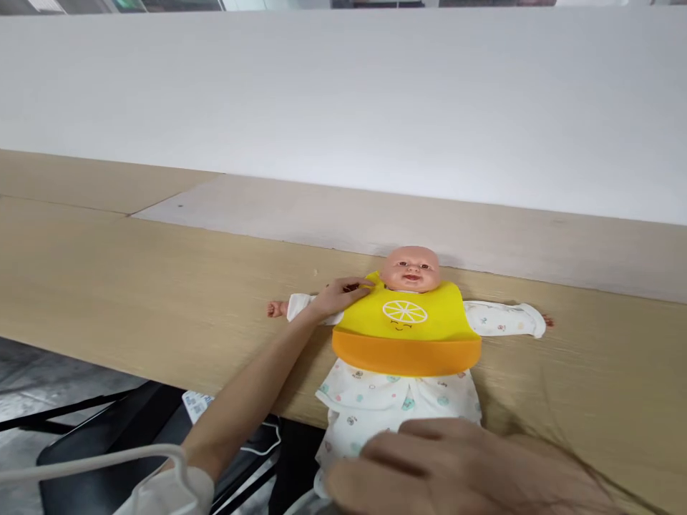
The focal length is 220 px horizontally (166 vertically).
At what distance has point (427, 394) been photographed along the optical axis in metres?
0.258

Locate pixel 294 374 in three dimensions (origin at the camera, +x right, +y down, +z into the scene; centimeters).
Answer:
(-7.3, 24.1, 36.5)

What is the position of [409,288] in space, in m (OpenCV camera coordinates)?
(0.114, 0.070, 0.366)

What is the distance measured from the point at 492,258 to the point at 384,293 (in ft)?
1.044

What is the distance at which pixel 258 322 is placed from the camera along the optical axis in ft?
1.461

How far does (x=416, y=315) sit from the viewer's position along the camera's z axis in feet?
1.105

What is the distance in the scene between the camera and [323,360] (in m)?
0.380

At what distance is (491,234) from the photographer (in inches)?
21.29

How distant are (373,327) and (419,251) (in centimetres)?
19.1

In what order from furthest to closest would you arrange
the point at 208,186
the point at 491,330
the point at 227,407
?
the point at 208,186
the point at 491,330
the point at 227,407

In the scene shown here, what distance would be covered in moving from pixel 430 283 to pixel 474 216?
377mm

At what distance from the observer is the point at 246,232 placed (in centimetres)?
68.5

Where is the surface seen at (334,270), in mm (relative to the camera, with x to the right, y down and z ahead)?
(-16, 42, 526)

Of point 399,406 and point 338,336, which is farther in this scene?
point 338,336

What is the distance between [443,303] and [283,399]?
0.304 metres

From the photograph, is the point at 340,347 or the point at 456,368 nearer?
the point at 456,368

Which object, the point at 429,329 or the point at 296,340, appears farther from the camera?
the point at 296,340

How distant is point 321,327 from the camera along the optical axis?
404 millimetres

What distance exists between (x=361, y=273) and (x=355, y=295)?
0.118 meters

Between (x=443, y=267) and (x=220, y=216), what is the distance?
0.678m

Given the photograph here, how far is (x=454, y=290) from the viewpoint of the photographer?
0.384 m

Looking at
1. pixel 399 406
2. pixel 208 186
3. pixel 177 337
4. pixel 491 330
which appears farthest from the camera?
pixel 208 186

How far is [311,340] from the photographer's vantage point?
392mm
